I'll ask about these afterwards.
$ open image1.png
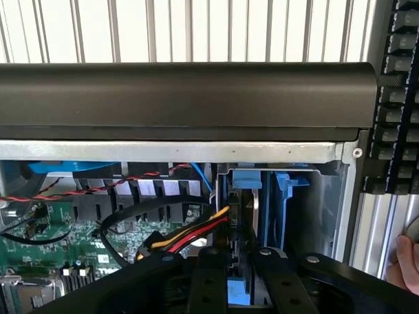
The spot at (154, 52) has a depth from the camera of 0.295 meters.
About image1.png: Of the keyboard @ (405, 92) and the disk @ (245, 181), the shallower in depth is the disk.
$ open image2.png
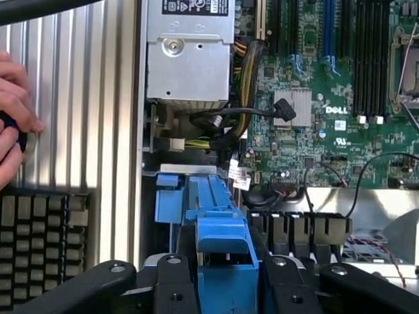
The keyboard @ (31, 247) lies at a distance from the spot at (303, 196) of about 0.333 meters.
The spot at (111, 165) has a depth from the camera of 0.421 meters.
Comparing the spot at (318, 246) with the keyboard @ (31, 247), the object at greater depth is the keyboard @ (31, 247).
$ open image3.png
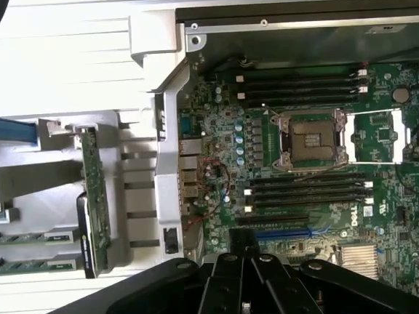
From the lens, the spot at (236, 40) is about 0.234 meters away.
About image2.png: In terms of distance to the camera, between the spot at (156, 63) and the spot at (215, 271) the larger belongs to the spot at (156, 63).
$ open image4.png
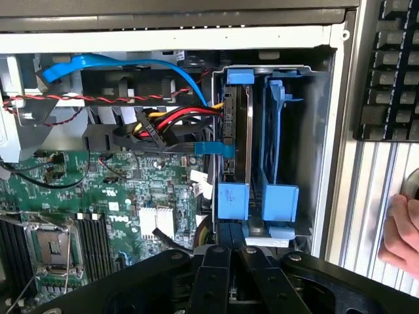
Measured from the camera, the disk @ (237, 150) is 0.174 meters away.
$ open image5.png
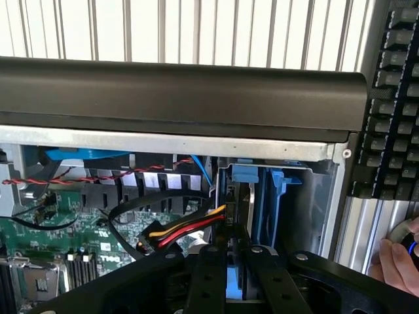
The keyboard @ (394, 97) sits 0.269 meters from the camera.
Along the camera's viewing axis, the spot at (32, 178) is 0.165 meters out.
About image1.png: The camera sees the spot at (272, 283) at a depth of 0.082 meters.
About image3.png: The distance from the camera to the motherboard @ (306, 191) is 0.358 meters.
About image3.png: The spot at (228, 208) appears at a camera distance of 0.364 meters.
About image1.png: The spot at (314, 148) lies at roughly 0.134 meters from the camera.
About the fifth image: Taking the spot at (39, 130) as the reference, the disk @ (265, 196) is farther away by 0.060 meters.
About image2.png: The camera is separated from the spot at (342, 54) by 0.402 meters.
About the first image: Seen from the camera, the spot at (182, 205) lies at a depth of 0.230 meters.
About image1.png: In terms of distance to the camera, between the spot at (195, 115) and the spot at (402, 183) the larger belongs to the spot at (402, 183).
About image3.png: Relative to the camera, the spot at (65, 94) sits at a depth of 0.380 meters.
